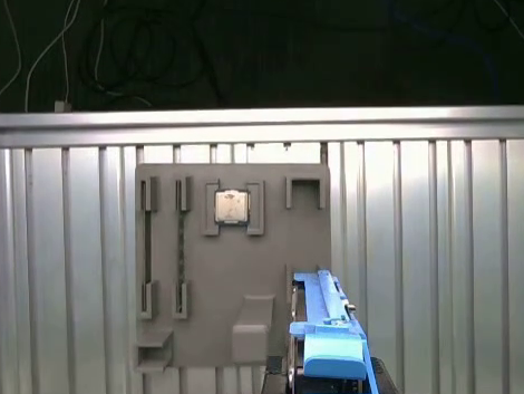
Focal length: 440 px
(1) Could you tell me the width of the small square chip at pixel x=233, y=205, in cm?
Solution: 3.4 cm.
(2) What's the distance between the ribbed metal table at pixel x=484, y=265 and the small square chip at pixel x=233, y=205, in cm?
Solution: 28.1 cm.
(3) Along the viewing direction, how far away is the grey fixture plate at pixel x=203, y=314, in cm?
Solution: 46.7 cm.
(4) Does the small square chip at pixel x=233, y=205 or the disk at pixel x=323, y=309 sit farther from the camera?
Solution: The small square chip.
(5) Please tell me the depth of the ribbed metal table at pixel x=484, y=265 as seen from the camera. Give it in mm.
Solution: 485 mm.
